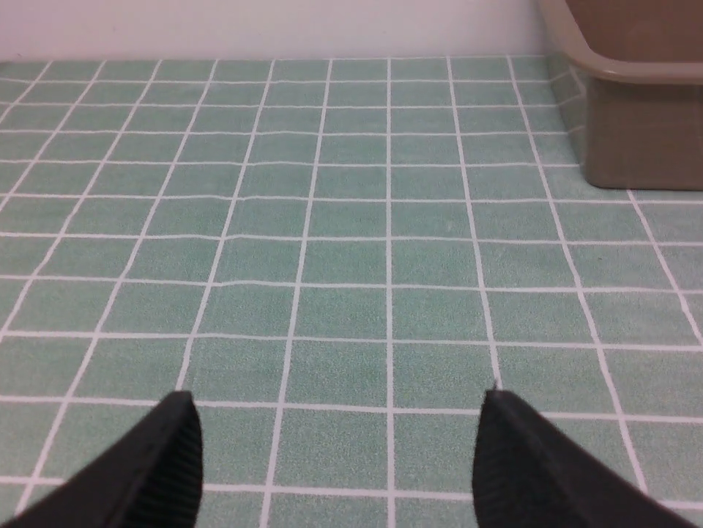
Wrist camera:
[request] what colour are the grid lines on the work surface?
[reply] They're white, maybe with a slight pinkish tint.
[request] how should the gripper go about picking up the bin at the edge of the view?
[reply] Move over to the right and pinch one of its side walls at the rim, since the whole thing looks too wide to fit between the fingers.
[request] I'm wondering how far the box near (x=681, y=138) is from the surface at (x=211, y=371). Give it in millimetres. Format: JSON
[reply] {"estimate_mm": 284}
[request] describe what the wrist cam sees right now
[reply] Two blurry dark gripper fingers poke in from the bottom of the view over a surface marked with a grid of lines. A container with a rounded rim is partly in frame at the top right. The rest of the surface is clear, with a plain pale strip behind it.
